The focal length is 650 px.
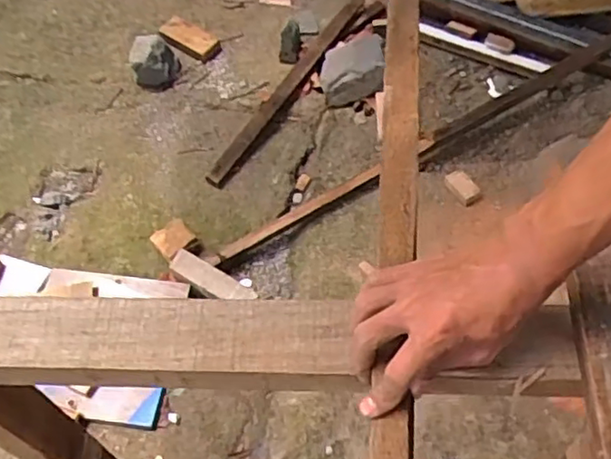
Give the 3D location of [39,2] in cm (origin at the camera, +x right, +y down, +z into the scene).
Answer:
(-59.4, -50.7, 145.4)

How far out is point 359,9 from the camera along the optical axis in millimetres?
1398

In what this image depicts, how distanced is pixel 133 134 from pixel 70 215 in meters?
0.207

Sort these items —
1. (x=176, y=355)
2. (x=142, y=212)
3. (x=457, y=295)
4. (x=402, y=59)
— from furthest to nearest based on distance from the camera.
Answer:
(x=142, y=212), (x=402, y=59), (x=176, y=355), (x=457, y=295)

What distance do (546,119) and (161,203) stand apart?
2.540 feet

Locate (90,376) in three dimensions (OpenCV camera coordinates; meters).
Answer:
(-0.167, 0.114, 0.505)

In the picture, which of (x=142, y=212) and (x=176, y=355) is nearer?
(x=176, y=355)

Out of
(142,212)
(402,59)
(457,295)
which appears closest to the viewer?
(457,295)

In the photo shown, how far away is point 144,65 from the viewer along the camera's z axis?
127.2cm

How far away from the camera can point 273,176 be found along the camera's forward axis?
1.227 meters

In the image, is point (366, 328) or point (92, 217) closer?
point (366, 328)

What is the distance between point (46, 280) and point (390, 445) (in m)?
0.835

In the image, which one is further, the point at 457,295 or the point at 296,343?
the point at 296,343

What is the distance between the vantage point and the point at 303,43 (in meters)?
1.345

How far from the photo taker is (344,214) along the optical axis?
1.170 meters

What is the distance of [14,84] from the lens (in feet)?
4.424

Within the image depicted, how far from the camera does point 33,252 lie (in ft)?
3.810

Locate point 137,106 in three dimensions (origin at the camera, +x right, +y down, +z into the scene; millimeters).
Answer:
(-341, -249, 1319)

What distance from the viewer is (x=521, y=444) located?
0.947 metres

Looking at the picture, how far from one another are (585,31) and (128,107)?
953mm

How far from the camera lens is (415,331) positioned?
0.423 m

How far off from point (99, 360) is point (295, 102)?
89.0 centimetres

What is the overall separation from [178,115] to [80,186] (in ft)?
0.773
